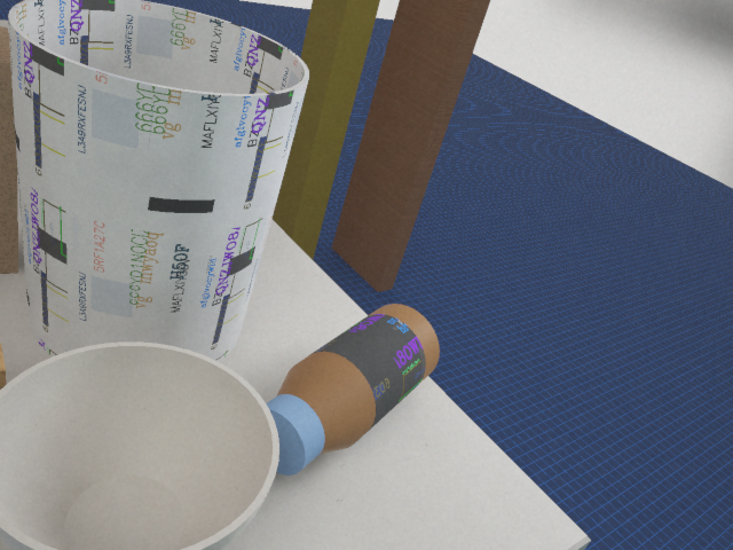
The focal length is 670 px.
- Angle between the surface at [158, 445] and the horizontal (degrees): 51
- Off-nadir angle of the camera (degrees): 59
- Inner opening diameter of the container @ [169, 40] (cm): 11.3
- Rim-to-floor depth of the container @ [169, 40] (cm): 13.3
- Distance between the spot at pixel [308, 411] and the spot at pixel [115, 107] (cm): 13.5
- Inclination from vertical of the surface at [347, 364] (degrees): 84
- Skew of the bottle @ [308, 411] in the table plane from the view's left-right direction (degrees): 56
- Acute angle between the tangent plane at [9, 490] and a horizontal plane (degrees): 60
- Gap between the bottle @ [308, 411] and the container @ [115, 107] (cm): 4.1
